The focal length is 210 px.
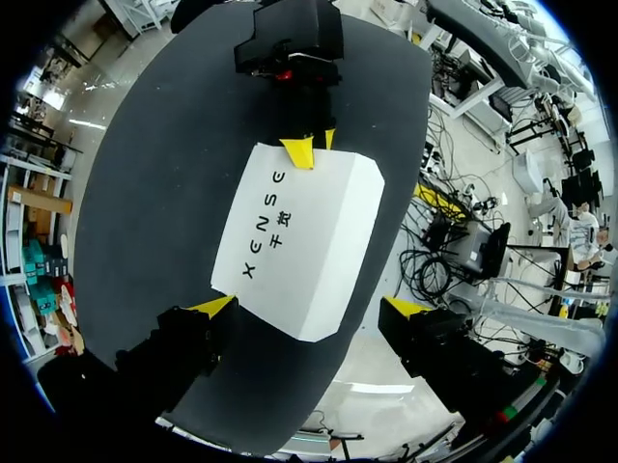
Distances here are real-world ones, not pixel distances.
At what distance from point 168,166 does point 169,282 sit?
19.4 cm

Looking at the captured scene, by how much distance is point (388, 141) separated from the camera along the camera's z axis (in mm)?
296

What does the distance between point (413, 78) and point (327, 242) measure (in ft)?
1.333

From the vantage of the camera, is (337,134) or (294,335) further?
(337,134)

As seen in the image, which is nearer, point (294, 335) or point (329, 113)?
point (294, 335)

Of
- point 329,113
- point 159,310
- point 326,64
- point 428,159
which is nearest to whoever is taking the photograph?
point 326,64

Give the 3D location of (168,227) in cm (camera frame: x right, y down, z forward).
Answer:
(-22.9, 0.1, 27.1)

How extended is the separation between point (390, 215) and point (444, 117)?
1450mm

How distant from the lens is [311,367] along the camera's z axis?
0.278 meters

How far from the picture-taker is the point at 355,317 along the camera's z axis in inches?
11.20

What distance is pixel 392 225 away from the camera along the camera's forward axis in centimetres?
29.4

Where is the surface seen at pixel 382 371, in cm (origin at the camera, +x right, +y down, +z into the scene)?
(46.2, 93.2, 100.5)

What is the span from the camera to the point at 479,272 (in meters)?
0.778

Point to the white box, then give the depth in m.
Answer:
(300, 241), 0.190 m

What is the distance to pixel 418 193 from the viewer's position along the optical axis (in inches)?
40.78

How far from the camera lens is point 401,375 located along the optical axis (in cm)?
101.9

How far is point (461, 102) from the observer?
1040 millimetres

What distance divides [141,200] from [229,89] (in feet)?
0.827
